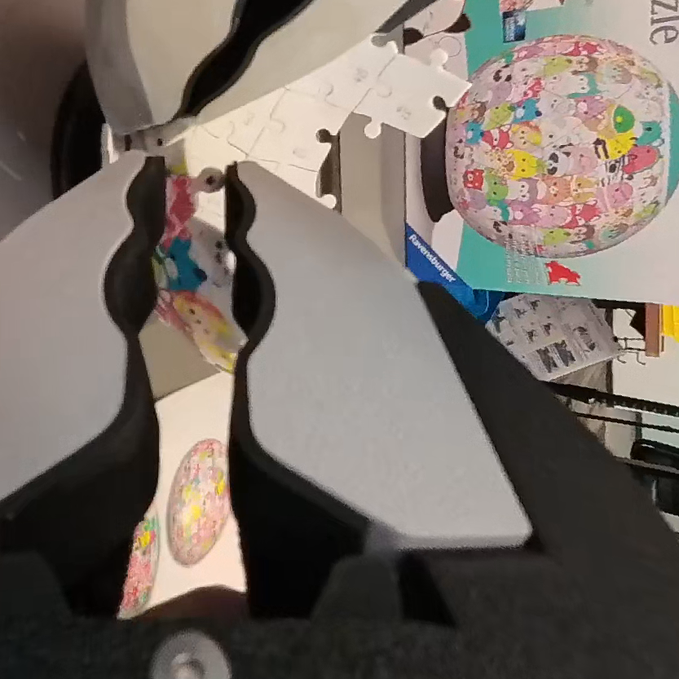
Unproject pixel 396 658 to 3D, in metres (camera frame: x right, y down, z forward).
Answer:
(0.003, 0.023, 0.058)

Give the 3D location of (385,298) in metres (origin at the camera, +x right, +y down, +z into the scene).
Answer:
(0.005, -0.006, 0.095)

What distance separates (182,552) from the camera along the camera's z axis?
9.98 inches

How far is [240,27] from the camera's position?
11.8 cm

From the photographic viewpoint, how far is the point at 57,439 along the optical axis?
0.226 feet

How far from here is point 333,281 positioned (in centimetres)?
9.6

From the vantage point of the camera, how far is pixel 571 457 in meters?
0.081

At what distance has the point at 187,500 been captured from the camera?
25.3 cm

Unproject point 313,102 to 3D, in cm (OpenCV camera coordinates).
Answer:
(-1.0, -8.7, 23.2)

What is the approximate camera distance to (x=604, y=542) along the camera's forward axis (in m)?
0.074

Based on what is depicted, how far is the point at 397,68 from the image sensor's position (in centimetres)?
22.2

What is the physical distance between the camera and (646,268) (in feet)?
1.224
